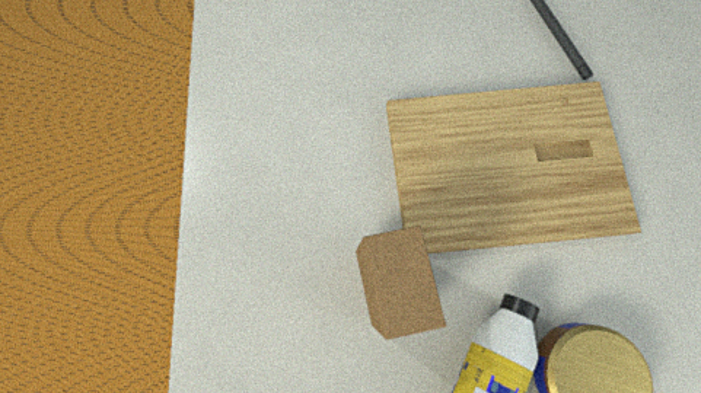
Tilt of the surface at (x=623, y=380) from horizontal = 0°
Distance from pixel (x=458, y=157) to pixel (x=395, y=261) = 16.7 cm
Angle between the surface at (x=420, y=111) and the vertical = 90°
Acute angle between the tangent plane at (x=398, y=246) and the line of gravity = 90°
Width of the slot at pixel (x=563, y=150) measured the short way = 1.8 cm
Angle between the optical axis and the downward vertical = 12°
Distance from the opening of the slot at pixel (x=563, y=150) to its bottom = 1.0 cm
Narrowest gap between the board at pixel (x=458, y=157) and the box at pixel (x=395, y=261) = 0.6 cm
